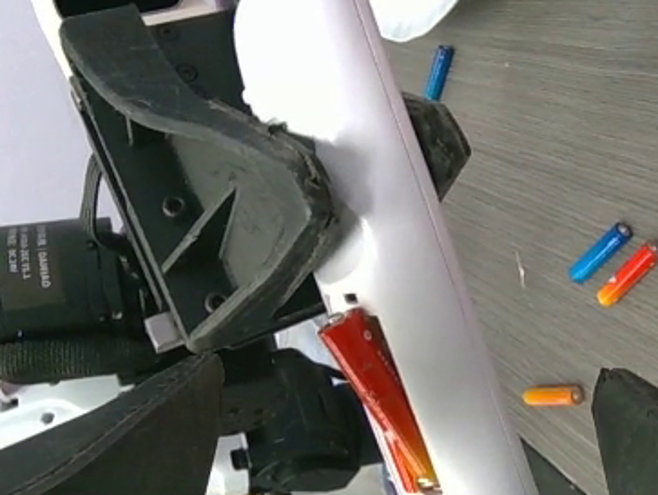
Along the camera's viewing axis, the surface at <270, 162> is 5.4 in out.
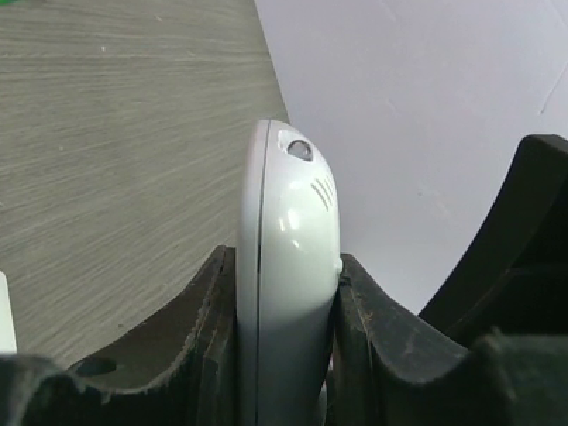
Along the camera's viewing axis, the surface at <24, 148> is 10.7 in out.
